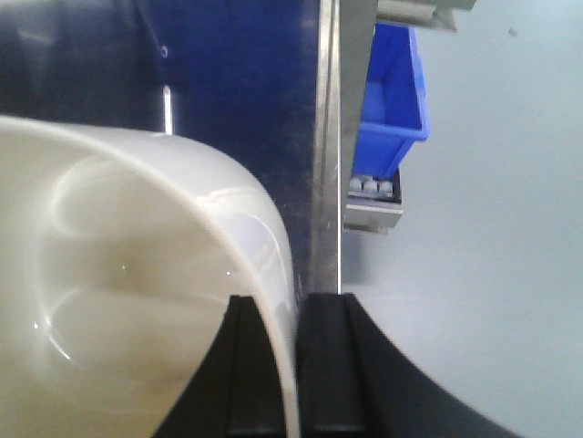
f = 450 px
[request] i need the depth for pixel (x=256, y=197)
[reply] 0.128 metres
[request] Can you tell me which is farther away, pixel (x=267, y=93) or the spot at (x=392, y=81)?
[reply] the spot at (x=392, y=81)
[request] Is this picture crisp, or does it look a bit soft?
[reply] It looks a bit soft and grainy, without much crisp detail.
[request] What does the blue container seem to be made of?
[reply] It seems to be made of plastic.
[request] Camera distance of pixel (x=27, y=373)?
[reply] 0.156 metres
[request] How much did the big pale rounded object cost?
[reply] The photo can't tell me that.
